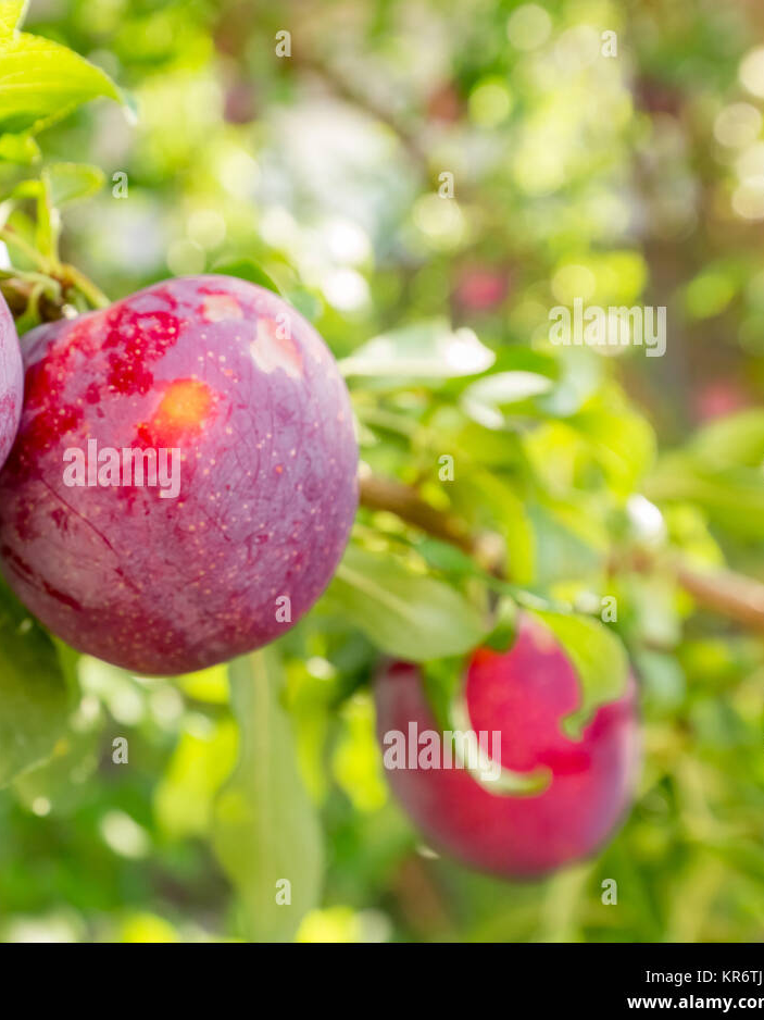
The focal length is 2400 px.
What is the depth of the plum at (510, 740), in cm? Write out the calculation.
Edges: (377, 740), (638, 740)
Physical size ≈ 5.2 cm
Apparent size = 638 - 377 = 261 px
Distance from the camera = focal length * physical size / apparent size = 2400 * 5.2 / 261 = 47.8 cm
